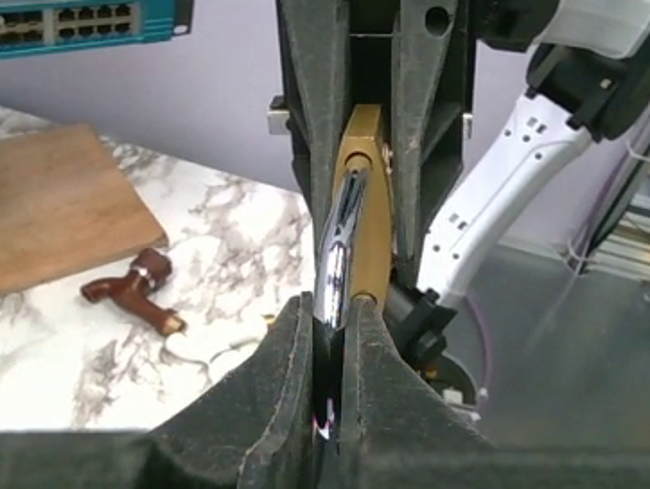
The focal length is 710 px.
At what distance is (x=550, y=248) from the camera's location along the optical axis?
0.935 metres

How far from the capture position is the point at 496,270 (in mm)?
888

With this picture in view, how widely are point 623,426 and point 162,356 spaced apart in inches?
19.39

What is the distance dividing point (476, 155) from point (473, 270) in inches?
11.88

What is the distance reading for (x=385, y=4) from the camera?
9.23 inches

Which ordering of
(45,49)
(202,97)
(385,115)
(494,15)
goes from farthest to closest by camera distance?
(202,97), (45,49), (494,15), (385,115)

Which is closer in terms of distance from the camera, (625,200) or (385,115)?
(385,115)

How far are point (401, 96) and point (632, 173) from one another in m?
0.709

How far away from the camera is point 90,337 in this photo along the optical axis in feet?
2.255

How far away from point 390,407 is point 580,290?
872 mm

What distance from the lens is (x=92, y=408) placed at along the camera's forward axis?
0.635 m

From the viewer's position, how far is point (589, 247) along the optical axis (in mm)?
910

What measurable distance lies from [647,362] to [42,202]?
0.723 metres

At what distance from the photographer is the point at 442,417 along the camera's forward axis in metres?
0.086

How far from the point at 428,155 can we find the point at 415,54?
3.2 centimetres

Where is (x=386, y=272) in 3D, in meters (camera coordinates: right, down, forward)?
(0.018, 0.008, 0.204)

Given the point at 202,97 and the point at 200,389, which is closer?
the point at 200,389

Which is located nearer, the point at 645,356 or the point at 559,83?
the point at 559,83

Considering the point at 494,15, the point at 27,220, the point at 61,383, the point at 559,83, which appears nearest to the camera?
the point at 494,15

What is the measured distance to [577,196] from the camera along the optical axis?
2.930ft

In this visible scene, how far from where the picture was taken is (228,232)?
832 millimetres

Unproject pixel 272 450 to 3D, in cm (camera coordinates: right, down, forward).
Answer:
(-0.5, 2.1, 7.3)

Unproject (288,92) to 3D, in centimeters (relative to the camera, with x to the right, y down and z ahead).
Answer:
(-1.3, -5.4, 24.9)
